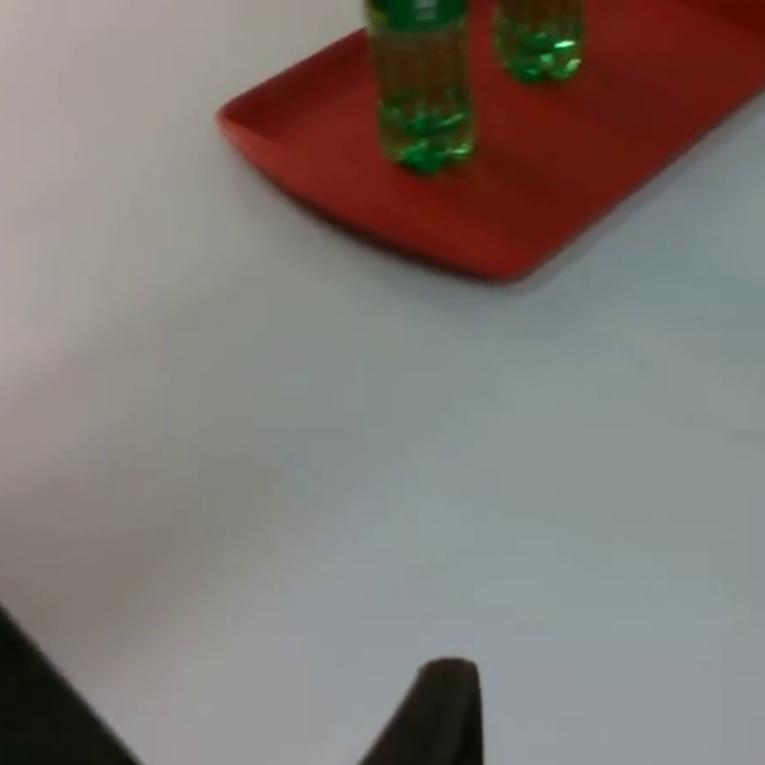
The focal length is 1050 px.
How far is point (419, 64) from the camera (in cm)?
60.6
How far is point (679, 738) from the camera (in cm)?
41.7
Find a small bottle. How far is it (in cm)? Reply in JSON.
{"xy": [416, 35], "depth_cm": 59.1}
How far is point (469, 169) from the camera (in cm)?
66.0
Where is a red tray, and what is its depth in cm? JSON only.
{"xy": [672, 64], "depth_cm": 73.5}
